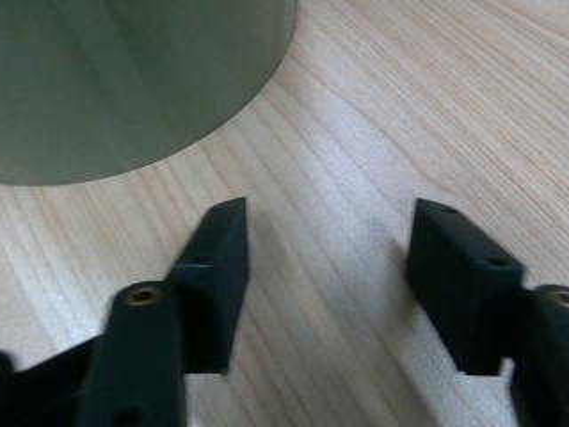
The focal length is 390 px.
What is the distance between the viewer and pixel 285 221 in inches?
4.55

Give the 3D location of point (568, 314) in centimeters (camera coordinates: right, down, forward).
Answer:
(4.5, 1.6, 6.0)

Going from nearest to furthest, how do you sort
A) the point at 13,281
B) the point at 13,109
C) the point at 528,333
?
the point at 528,333
the point at 13,109
the point at 13,281

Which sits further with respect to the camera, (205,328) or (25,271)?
(25,271)

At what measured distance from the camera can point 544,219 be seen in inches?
4.47

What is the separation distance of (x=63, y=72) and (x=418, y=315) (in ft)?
0.344

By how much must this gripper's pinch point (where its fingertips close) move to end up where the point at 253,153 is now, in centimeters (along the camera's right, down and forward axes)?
(-2.1, -2.6, 1.3)

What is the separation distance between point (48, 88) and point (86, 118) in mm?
13

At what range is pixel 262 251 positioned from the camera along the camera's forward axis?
0.367ft

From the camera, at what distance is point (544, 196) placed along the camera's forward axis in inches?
4.60

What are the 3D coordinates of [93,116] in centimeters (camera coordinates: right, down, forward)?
(-4.9, -2.5, 10.0)

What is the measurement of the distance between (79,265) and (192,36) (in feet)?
0.233

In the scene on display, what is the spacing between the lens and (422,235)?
8.6 centimetres

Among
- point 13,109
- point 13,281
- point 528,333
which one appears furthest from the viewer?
point 13,281

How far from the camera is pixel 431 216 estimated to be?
0.083 metres

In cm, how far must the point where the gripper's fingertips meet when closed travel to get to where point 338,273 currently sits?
1.2

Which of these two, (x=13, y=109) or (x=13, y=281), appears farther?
(x=13, y=281)

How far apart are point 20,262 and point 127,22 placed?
0.248 feet

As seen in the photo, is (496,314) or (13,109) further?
(13,109)

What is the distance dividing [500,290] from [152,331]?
0.192 feet

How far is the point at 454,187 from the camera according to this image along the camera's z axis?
119 mm

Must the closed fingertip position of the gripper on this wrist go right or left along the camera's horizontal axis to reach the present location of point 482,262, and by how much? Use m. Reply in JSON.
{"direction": "right", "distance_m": 0.024}

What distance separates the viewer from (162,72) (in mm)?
99

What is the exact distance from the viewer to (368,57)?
14.1 centimetres

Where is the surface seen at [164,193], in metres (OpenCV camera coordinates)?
(-0.037, -0.006, 0.120)

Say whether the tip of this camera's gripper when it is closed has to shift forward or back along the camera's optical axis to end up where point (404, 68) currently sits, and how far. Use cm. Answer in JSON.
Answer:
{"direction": "forward", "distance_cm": 2.6}

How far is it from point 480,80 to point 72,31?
0.127m
